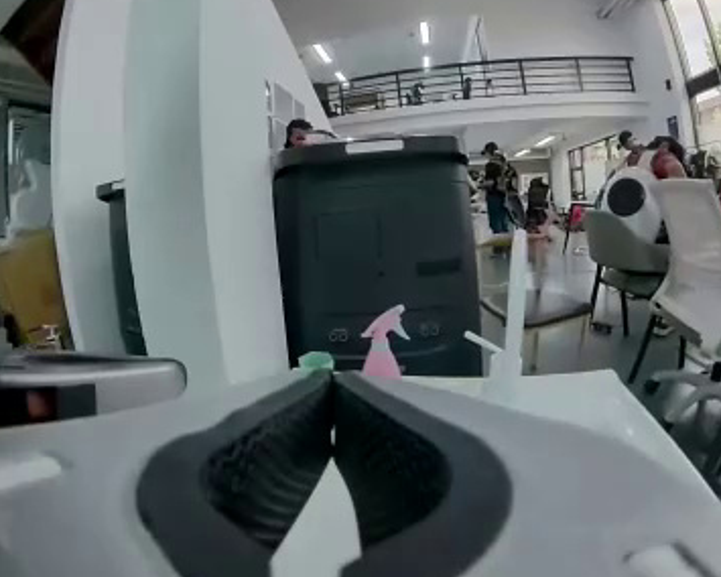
Prompt: Please determine whether the bottle at x=380, y=340 is closer to the camera than the surface at x=537, y=151.
[A] Yes
[B] No
Response: [A]

Prompt: Could you work out the distance between the bottle at x=380, y=340 and the surface at x=510, y=51?
[A] 1575.0 cm
[B] 2425.0 cm
[C] 1023.0 cm
[D] 664.4 cm
Response: [D]

Prompt: Compared with the surface at x=352, y=464, is the surface at x=510, y=51 closer to the camera?
[A] Yes
[B] No
Response: [B]

Prompt: At what distance from the camera does the surface at x=480, y=334 appear?
[A] 87.7 cm
[B] 150.0 cm
[C] 51.3 cm
Response: [A]

Prompt: What distance is the surface at x=384, y=289 from the camera at?
[A] 77.8 cm
[B] 140.4 cm
Response: [A]

Prompt: Tell me how far into the scene the surface at x=464, y=5 sits, measured from the camera.
[A] 413.1 cm
[B] 683.3 cm
[C] 1130.2 cm
[D] 249.8 cm
Response: [A]

Prompt: What depth would a depth sensor at the camera report for the surface at x=265, y=187?
[A] 106.2 cm
[B] 38.0 cm
[C] 63.5 cm
Response: [C]

